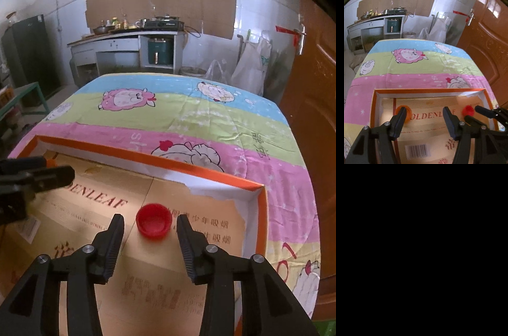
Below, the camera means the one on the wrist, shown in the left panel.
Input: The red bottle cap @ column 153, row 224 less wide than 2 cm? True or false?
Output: False
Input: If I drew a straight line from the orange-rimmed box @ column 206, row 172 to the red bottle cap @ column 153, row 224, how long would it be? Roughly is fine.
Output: Roughly 7 cm
